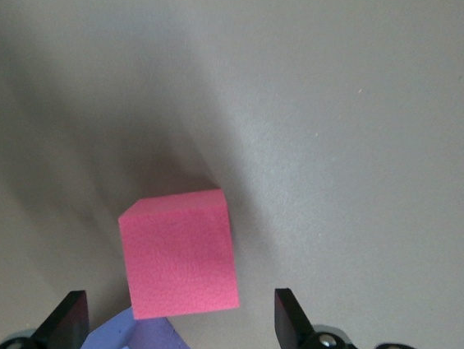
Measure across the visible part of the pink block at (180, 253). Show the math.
Real size ≈ 5.7 cm
Edge pixels: (126, 261), (231, 247)
Size in pixels = √((231 − 126)² + (261 − 247)²) = 106 px
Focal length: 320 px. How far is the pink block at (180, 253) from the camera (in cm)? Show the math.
Depth = focal length × real size / size in pixels = 320 × 5.7 / 106 = 17.2 cm
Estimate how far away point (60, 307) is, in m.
0.13
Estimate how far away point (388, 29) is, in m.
0.21
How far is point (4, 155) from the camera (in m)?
0.23
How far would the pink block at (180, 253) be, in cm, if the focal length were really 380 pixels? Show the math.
Depth = focal length × real size / size in pixels = 380 × 5.7 / 106 = 20.4 cm
